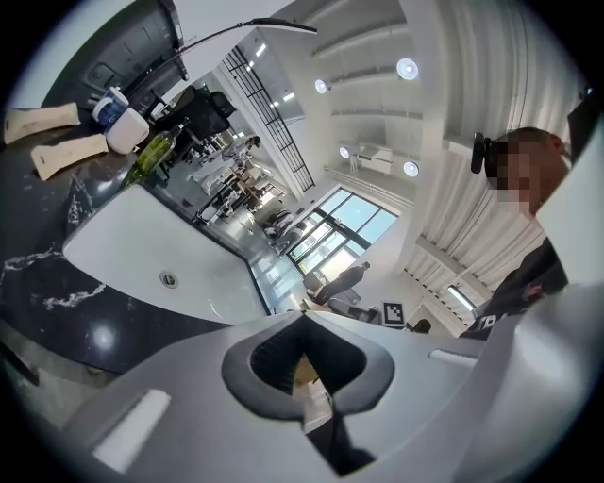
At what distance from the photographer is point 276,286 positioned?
411.8 cm

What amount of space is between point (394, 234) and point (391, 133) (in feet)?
10.582

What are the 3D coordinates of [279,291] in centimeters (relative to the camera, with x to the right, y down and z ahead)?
(-63.2, 149.0, 401.1)

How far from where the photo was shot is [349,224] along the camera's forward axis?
5.033m

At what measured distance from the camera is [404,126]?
286.2 centimetres

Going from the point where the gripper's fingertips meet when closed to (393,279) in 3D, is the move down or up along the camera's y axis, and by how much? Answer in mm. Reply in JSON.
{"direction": "down", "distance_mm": 1043}

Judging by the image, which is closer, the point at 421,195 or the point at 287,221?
the point at 421,195

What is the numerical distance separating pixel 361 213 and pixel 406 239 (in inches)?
111.17

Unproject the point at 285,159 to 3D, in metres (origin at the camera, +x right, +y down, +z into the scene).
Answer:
(-0.642, -3.251, 5.279)

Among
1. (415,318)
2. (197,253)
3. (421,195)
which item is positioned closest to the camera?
(197,253)

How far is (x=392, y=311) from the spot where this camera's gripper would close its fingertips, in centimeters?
29.3

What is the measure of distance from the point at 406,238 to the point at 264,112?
5776mm

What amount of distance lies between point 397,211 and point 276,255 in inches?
172.75

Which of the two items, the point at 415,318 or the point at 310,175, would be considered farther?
the point at 310,175

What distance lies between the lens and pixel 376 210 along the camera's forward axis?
4.799m

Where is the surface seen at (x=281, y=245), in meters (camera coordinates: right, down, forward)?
(-0.648, 0.179, 4.637)

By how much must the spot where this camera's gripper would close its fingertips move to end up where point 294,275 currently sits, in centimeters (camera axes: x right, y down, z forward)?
(-20.6, 103.8, 415.6)

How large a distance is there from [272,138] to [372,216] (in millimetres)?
4631

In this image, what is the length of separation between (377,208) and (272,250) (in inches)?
160.51

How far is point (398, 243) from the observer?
3.819 m

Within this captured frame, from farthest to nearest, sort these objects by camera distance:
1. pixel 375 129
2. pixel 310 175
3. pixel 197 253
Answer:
1. pixel 310 175
2. pixel 375 129
3. pixel 197 253

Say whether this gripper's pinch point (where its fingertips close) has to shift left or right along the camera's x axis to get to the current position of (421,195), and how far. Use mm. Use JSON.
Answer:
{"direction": "right", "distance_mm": 1626}

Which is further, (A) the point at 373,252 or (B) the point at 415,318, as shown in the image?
(A) the point at 373,252

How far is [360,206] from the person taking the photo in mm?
5198

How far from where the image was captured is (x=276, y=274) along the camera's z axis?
4.340 m

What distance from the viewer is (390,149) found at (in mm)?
3683

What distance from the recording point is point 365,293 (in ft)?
11.943
